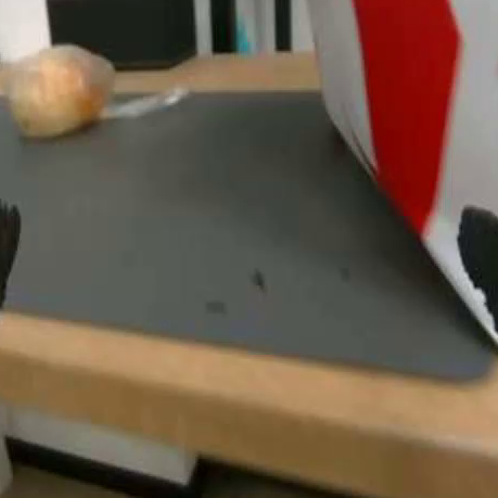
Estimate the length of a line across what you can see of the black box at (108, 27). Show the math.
True span ~ 22.7 cm
Edge pixels: (50, 34), (194, 19)
Apparent span = sqrt((194 - 50)**2 + (34 - 19)**2) = 145 px
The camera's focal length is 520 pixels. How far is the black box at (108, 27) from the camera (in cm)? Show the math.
Depth = focal length * true span / apparent span = 520 * 22.7 / 145 = 81.4 cm
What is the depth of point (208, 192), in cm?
38.1
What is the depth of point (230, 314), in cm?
25.3
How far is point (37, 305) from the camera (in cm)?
27.4
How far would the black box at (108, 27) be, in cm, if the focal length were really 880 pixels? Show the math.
Depth = focal length * true span / apparent span = 880 * 22.7 / 145 = 137.8 cm
